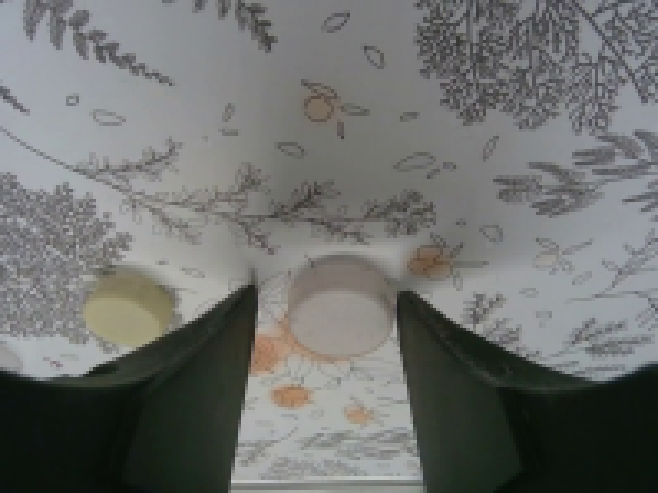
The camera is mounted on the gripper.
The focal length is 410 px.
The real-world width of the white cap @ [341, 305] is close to 3.8 centimeters.
